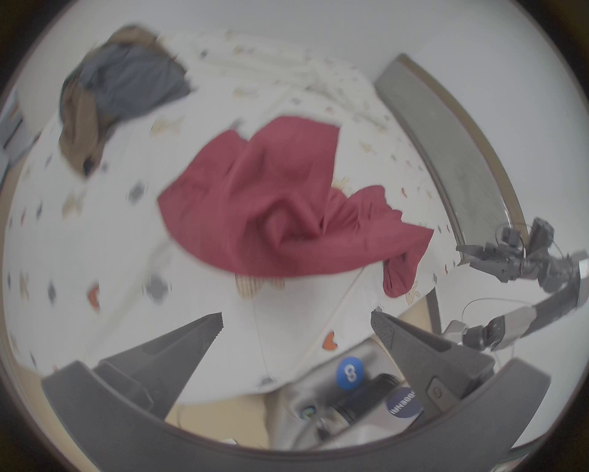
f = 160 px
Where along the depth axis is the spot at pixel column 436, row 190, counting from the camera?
71 centimetres.
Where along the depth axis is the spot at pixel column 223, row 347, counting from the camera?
20 centimetres.
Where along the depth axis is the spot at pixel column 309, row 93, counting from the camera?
50 centimetres.
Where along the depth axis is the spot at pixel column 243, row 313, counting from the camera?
23 centimetres.
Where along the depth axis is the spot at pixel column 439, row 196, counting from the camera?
70 centimetres.
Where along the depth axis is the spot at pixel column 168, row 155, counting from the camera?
25 centimetres.
